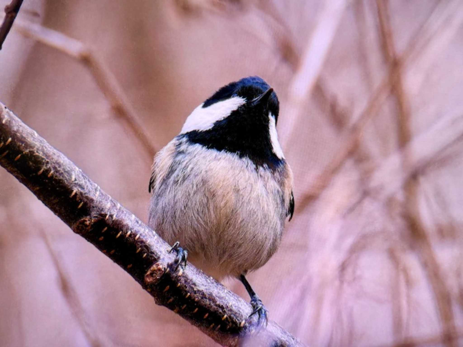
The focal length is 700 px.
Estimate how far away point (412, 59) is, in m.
0.289
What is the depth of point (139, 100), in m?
0.287
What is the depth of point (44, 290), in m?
0.253
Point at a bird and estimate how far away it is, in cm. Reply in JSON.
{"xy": [226, 185], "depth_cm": 23.5}
